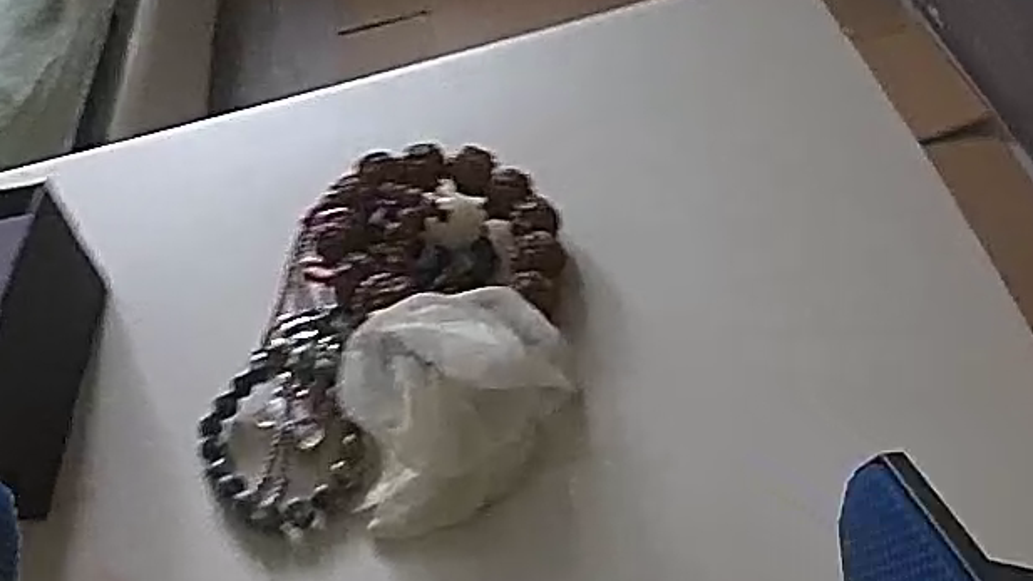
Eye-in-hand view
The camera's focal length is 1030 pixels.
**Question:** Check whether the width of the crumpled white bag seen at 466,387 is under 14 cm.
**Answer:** yes

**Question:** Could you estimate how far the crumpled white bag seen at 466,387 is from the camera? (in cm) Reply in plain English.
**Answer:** I'd estimate 30.4 cm.

